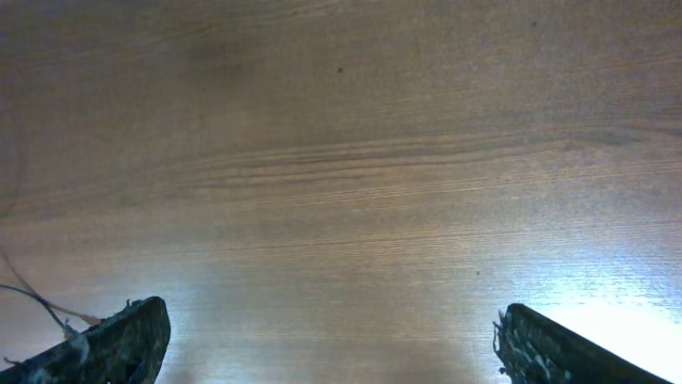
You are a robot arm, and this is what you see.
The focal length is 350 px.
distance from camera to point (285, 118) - 372 mm.
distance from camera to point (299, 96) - 367 mm.
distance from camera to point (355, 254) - 365 mm.
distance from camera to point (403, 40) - 344 mm.
